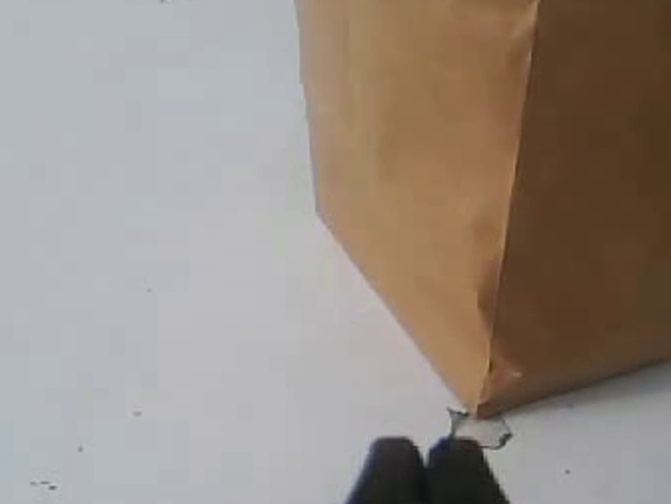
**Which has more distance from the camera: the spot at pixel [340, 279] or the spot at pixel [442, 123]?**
The spot at pixel [340, 279]

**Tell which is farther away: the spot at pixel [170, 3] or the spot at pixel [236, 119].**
The spot at pixel [170, 3]

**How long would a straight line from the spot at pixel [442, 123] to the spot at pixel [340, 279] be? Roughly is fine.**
Approximately 12 centimetres

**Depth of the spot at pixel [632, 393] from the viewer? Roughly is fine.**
Approximately 32 centimetres

